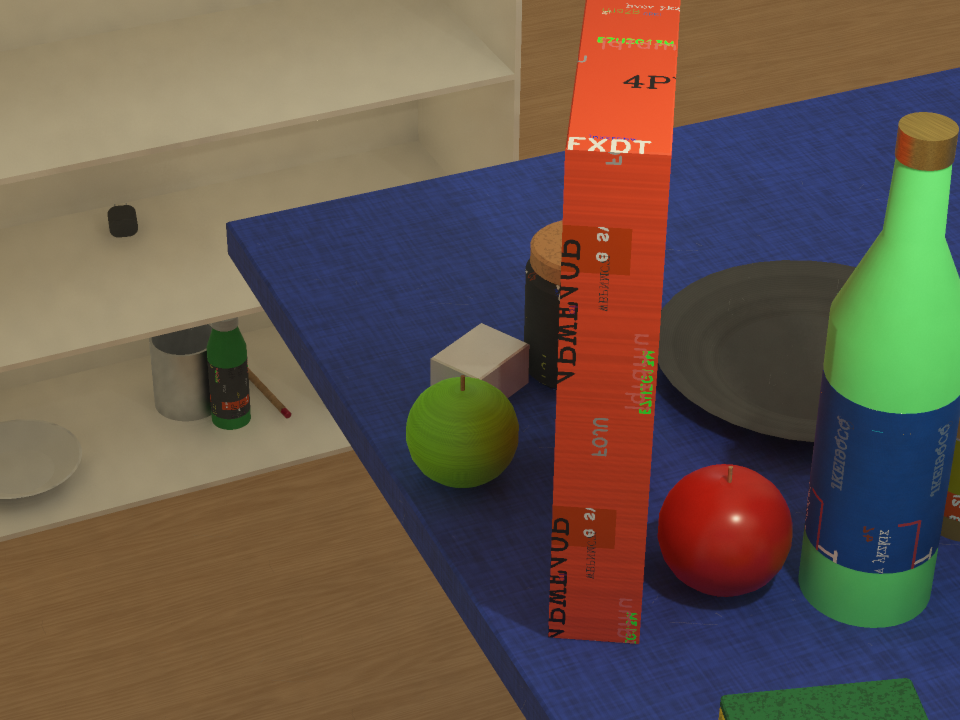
<question>What is the distance between the camera and the bottle at (889, 402)?</question>
<answer>Relative to the camera, the bottle at (889, 402) sits at a depth of 3.9 feet.</answer>
<question>Compute the norm of the vector from the block at (485, 360) to the box at (611, 314).</question>
<answer>The actual distance between the block at (485, 360) and the box at (611, 314) is close to 1.0 feet.</answer>
<question>Estimate the camera's range to the box at (611, 314).</question>
<answer>The camera is separated from the box at (611, 314) by 3.7 feet.</answer>
<question>Q: distance between the bottle at (889, 402) and pixel (569, 401)?</question>
<answer>The estimated distance from pixel (569, 401) to the bottle at (889, 402) is 0.6 feet.</answer>
